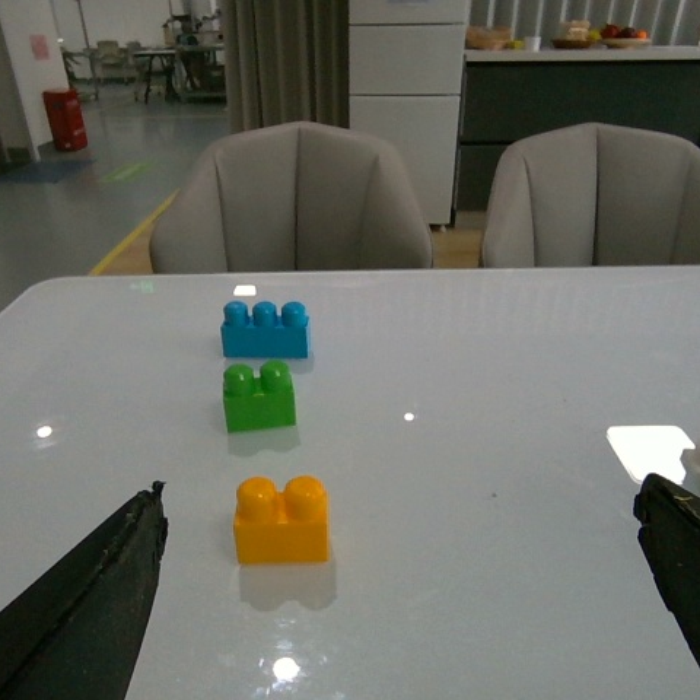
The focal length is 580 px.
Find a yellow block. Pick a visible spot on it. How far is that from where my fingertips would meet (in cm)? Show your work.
Where the fingertips would meet: at (384, 481), depth ≈ 10.2 cm
Yellow block: at (282, 522), depth ≈ 38.2 cm
Forward = object depth - fingertip depth = 38.2 - 10.2 = 28.0 cm
Right of the fingertips ≈ -4.2 cm
Down from the fingertips ≈ 8.6 cm
Total distance = √(forward² + right² + down²) = √(28.0² + (-4.2)² + 8.6²) = 29.6 cm
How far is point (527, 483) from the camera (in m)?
0.47
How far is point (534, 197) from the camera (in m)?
1.01
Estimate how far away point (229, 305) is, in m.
0.64
